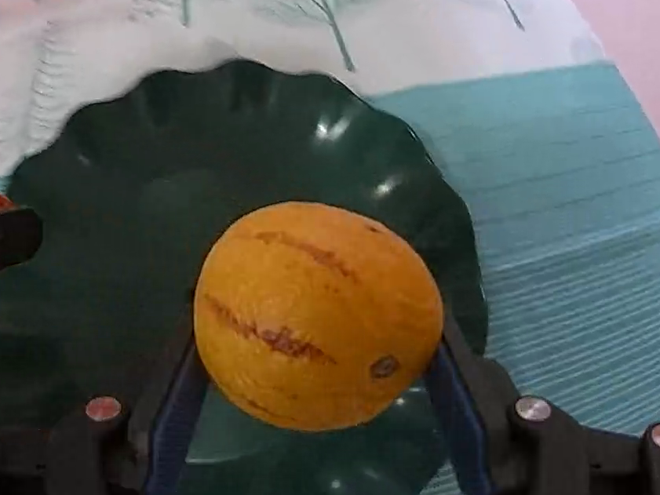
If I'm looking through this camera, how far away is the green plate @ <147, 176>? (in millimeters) 231 mm
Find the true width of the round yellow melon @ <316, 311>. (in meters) 0.050 m
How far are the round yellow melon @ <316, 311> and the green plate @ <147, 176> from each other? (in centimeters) 17.5 cm
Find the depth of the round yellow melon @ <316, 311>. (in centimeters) 8.1 cm
